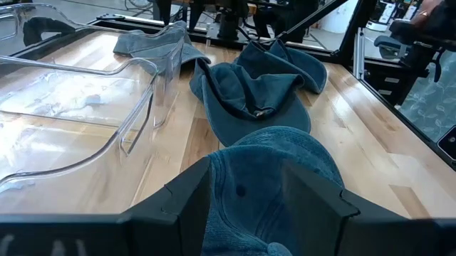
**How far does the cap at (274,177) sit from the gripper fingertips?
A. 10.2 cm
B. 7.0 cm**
A.

